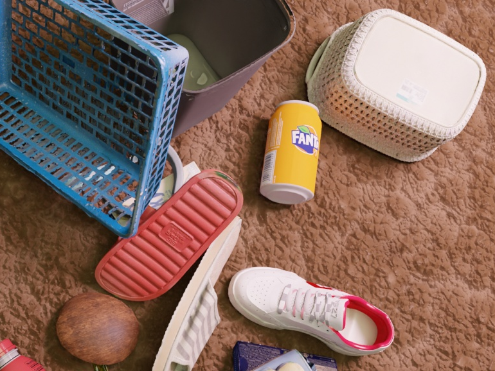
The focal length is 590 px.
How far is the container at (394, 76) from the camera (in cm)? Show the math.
Opposite edges: (319, 46), (468, 121)
Real size parallel to the image plane ≈ 25.6 cm
Size in the image = √((468 − 319)² + (121 − 46)²) = 167 px
Distance = focal length × real size / size in the image = 590 × 25.6 / 167 = 90.4 cm
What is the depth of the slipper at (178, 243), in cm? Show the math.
Opposite edges: (113, 295), (231, 178)
Real size parallel to the image plane ≈ 22.2 cm
Size in the image = √((231 − 113)² + (295 − 178)²) = 166 px
Distance = focal length × real size / size in the image = 590 × 22.2 / 166 = 78.9 cm
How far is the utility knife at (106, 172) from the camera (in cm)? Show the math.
Opposite edges: (65, 181), (136, 179)
Real size parallel to the image plane ≈ 10.5 cm
Size in the image = √((136 − 65)² + (181 − 179)²) = 71 px
Distance = focal length × real size / size in the image = 590 × 10.5 / 71 = 87.3 cm
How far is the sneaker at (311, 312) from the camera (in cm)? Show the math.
Opposite edges: (230, 281), (393, 339)
Real size parallel to the image plane ≈ 24.4 cm
Size in the image = √((393 − 230)² + (339 − 281)²) = 173 px
Distance = focal length × real size / size in the image = 590 × 24.4 / 173 = 83.2 cm
